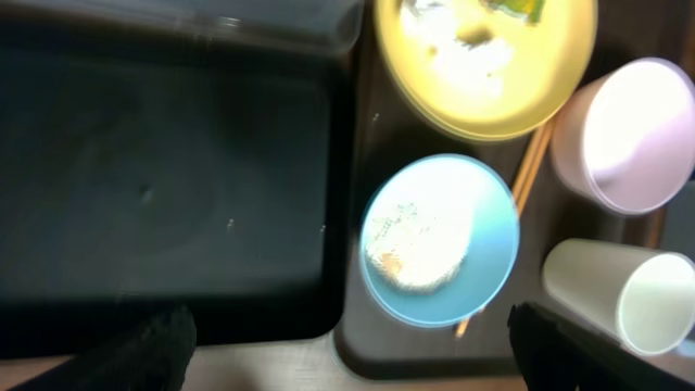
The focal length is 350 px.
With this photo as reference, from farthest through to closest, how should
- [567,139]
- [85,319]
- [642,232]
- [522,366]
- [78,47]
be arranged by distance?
[642,232] → [567,139] → [85,319] → [78,47] → [522,366]

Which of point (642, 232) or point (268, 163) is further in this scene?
point (642, 232)

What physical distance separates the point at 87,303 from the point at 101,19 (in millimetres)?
184

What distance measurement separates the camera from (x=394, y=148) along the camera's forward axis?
276 millimetres

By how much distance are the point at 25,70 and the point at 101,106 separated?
4.4 cm

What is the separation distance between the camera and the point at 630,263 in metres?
0.25

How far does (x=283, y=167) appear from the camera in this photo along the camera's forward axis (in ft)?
0.84

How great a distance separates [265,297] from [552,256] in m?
0.25

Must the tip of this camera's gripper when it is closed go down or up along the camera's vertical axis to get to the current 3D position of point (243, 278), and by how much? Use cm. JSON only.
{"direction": "down", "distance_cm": 2.7}

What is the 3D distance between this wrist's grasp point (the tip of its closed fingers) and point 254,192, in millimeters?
175

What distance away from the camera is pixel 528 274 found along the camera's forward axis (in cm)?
32.1

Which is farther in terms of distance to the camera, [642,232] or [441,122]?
[642,232]

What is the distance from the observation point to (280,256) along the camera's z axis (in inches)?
10.37

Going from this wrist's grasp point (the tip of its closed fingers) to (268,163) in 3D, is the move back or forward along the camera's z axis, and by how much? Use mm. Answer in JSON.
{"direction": "forward", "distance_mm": 158}

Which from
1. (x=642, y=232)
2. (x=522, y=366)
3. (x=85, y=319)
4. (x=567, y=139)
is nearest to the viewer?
(x=522, y=366)

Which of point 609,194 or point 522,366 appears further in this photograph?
point 609,194

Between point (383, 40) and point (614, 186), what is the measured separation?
244 millimetres

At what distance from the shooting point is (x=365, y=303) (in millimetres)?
285

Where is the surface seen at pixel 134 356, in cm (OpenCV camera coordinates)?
(-4.4, 3.3, 7.2)

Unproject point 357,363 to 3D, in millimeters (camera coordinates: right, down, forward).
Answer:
(6, 136, 286)

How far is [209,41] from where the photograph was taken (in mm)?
234

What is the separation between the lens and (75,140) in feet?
0.73

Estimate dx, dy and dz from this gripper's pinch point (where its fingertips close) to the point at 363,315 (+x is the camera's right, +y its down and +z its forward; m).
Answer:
(0.012, 0.063, 0.191)

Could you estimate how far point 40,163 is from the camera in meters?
0.22

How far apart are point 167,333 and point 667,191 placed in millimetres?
367

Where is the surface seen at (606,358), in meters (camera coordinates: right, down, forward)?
(0.046, 0.029, 0.062)

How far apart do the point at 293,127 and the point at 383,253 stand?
0.382 feet
